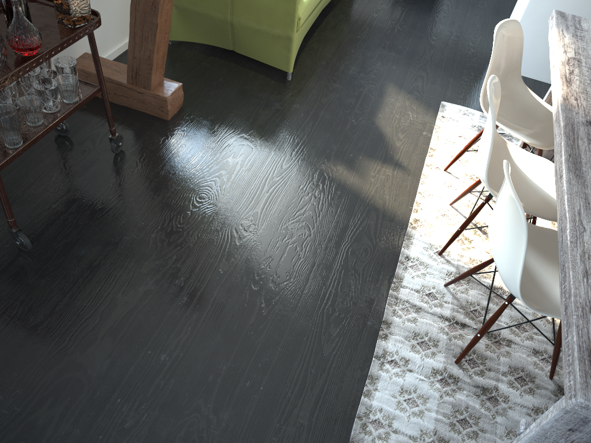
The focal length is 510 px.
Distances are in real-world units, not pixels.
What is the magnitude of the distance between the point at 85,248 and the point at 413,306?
4.68ft

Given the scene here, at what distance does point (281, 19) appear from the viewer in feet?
10.3

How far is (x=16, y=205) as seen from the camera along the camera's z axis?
2293mm

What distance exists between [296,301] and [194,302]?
0.42m

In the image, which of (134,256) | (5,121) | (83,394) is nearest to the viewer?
(83,394)

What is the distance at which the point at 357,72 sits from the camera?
11.7ft

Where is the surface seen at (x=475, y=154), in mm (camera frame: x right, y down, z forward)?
(1080, -402, 3064)

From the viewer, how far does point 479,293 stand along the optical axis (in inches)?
91.1

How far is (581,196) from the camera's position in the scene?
162 centimetres

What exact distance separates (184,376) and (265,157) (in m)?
1.32

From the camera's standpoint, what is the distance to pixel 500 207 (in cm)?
176

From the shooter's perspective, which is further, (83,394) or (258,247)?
(258,247)

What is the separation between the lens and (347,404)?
1858 mm

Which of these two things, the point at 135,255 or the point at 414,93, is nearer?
the point at 135,255

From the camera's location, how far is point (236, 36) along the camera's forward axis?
10.9ft

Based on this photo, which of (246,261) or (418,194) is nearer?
(246,261)

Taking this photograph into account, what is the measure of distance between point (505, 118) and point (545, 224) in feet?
1.98

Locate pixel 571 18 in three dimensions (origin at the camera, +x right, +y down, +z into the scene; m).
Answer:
(1.45, -1.07, 2.70)

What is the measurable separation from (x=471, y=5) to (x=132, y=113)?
346 cm

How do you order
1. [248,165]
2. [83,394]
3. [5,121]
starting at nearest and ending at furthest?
[83,394] < [5,121] < [248,165]

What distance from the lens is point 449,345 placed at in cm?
209

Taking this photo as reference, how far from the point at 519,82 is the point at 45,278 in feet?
8.30

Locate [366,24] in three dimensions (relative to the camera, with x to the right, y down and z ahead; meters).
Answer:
(0.58, -1.60, 4.14)
